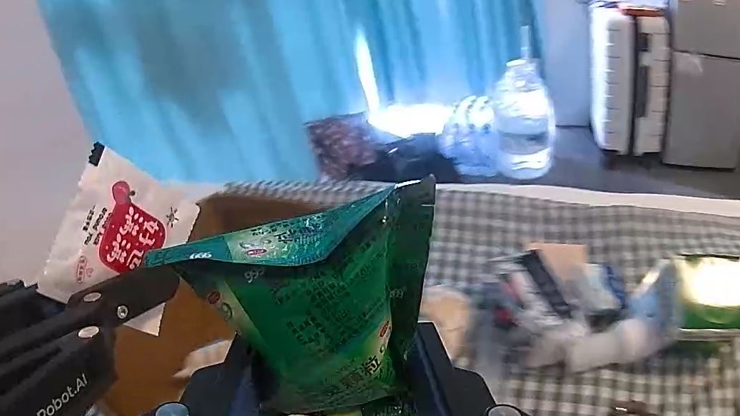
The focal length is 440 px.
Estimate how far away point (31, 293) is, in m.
0.14
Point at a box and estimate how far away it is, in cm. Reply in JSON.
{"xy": [167, 348], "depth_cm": 45.0}
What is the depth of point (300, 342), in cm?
9.1
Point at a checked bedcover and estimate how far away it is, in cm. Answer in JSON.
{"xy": [559, 395], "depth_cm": 34.1}
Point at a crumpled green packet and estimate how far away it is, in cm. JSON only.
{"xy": [332, 289], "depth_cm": 8.6}
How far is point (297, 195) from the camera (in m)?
0.66
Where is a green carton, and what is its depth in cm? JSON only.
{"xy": [710, 296], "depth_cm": 27.7}
